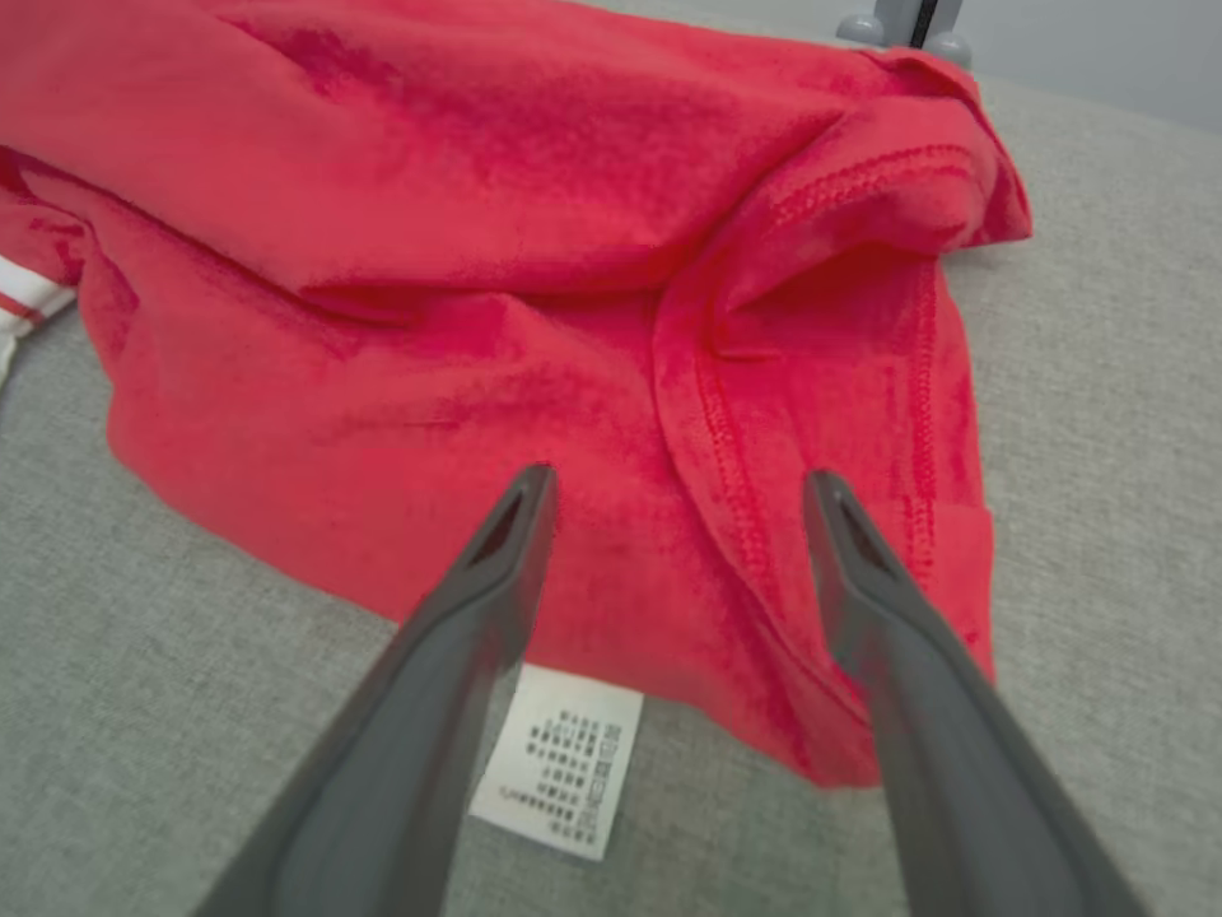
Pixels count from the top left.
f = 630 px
The depth of the red hem located at 737,484 is 13.5 centimeters.
In reality, the white label located at 561,758 is 2.5 centimeters wide.
The vector from the red hem located at 737,484 to the white label located at 561,758 has a length of 6.4 centimeters.
Measured from the camera, the white label located at 561,758 is 11.7 centimeters away.
